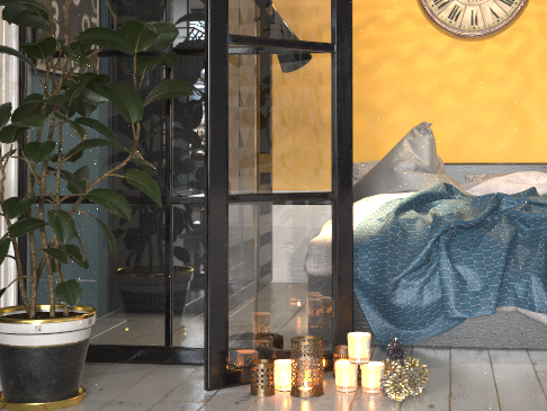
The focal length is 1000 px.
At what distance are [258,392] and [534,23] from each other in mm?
3721

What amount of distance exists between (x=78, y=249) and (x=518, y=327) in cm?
187

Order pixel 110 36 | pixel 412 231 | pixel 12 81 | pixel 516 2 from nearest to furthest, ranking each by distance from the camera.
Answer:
pixel 110 36 < pixel 12 81 < pixel 412 231 < pixel 516 2

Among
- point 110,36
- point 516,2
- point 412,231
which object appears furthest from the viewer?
point 516,2

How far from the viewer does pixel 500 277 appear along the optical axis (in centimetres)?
407

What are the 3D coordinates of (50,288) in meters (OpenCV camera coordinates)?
(-0.73, 0.27, 3.33)

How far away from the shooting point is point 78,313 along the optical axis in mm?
3460

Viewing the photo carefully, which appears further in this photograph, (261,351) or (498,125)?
(498,125)

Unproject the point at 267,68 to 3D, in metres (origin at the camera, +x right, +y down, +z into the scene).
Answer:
(-0.02, -0.49, 3.53)

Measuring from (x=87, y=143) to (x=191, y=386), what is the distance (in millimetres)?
941

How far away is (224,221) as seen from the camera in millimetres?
3439

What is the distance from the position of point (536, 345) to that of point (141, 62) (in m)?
2.00

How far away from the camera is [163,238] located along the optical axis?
392 cm

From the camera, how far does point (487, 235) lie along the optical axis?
421 cm

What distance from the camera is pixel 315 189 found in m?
3.68

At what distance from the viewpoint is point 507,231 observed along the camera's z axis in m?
4.24

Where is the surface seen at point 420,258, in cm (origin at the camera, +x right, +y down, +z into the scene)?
(60, 22, 410)

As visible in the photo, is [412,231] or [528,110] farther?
[528,110]

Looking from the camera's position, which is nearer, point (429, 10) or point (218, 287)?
point (218, 287)

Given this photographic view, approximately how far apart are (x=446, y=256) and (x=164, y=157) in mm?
1219

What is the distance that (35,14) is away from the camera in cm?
359

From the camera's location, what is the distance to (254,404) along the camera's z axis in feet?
10.8

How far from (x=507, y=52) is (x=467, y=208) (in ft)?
7.17
